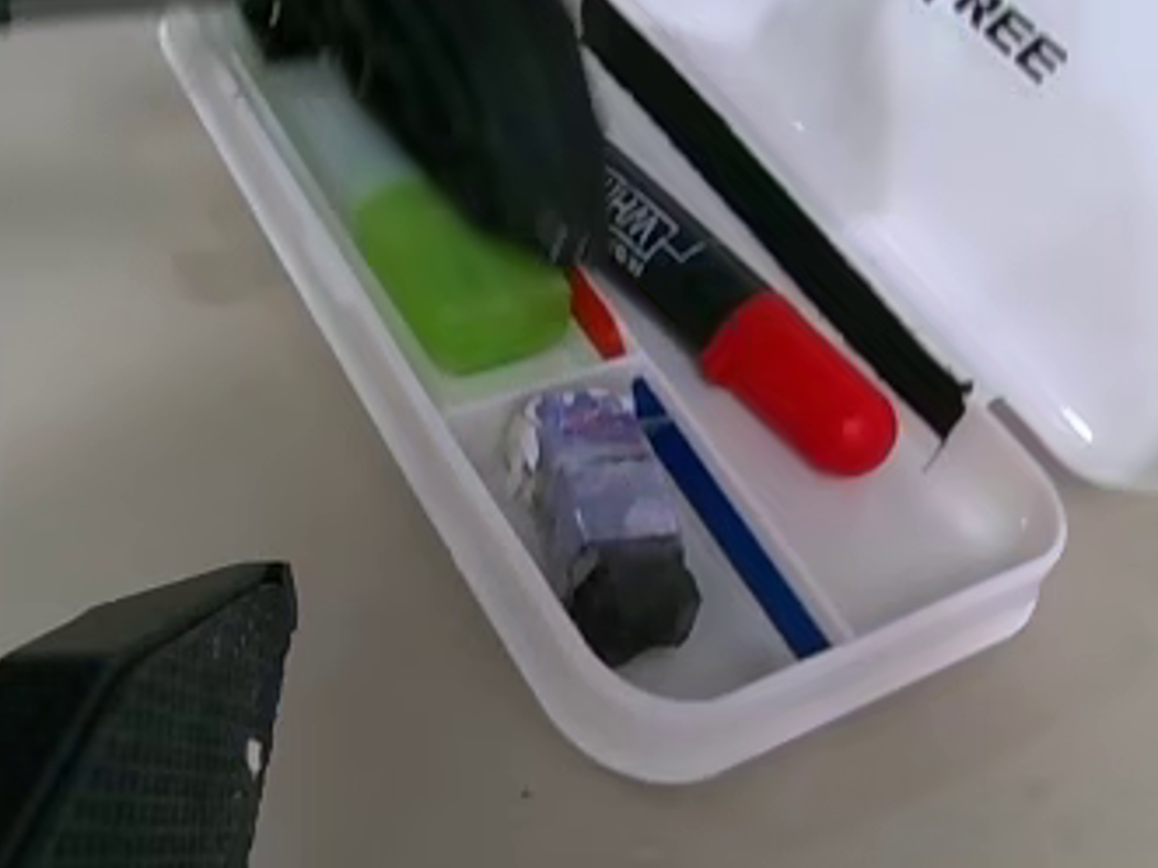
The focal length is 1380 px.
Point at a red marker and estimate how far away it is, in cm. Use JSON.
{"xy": [795, 383], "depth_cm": 21.7}
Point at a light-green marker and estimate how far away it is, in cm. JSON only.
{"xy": [446, 281], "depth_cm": 21.3}
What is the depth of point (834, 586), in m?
0.21
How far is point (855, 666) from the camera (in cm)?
18.3
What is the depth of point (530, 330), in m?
0.21
